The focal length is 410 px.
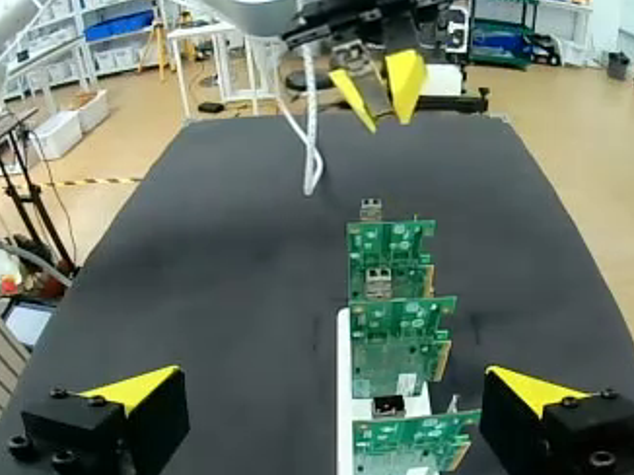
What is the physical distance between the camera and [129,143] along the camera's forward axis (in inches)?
101.97

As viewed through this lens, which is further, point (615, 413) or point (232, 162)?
point (232, 162)

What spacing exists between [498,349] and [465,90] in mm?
2716

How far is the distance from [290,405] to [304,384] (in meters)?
0.025

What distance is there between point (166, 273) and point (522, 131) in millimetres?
2401

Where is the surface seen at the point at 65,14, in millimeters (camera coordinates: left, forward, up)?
(2951, 3555, 2505)

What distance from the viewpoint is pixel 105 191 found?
6.917 ft

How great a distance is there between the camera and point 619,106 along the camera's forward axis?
2.587 metres

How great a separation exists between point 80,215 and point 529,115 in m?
2.849

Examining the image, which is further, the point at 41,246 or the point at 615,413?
the point at 41,246

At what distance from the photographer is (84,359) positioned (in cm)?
39.0

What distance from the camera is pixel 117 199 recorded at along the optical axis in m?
2.032

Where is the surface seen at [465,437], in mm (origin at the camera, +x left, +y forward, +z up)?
(-78, 192, -108)

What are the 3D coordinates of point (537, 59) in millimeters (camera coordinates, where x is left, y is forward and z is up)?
(-2149, 3367, 1770)

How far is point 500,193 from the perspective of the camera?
0.554m

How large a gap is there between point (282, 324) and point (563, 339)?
0.289 meters

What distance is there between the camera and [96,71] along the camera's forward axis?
4.063 m

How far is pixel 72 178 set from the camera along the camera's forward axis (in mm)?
2310

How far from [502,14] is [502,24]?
7.00 inches

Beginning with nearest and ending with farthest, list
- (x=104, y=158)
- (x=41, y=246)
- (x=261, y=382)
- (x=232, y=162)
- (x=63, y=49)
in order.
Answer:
(x=261, y=382), (x=232, y=162), (x=41, y=246), (x=104, y=158), (x=63, y=49)

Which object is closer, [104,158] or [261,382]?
[261,382]

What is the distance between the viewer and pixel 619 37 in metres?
3.345

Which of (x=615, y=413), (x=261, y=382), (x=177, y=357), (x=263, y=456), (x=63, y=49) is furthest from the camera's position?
(x=63, y=49)
